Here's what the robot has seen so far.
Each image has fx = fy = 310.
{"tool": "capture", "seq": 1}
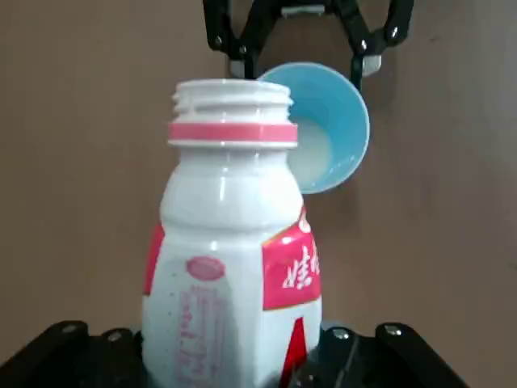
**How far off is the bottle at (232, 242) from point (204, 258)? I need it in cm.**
0.8

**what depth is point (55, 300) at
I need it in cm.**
24.8

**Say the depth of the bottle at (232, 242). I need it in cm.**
8.3

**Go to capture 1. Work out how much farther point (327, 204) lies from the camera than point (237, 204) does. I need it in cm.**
17.2

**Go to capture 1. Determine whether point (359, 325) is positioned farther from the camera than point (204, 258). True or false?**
true

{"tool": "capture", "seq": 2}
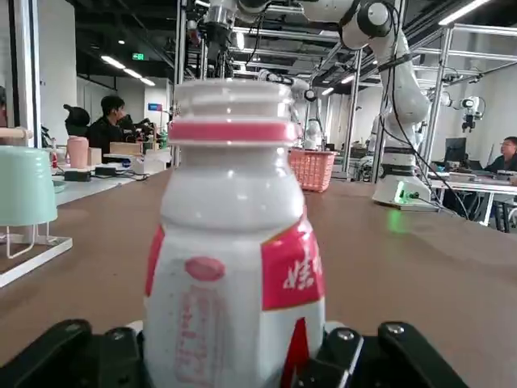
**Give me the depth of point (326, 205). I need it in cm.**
103.6

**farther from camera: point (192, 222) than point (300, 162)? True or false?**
false

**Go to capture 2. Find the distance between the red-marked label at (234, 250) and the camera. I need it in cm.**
8.2

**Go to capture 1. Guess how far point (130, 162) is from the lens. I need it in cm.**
25.8

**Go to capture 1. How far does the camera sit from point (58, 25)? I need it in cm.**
26.9

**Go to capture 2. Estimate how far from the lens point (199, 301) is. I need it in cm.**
8.3

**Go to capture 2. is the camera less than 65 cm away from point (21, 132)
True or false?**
true

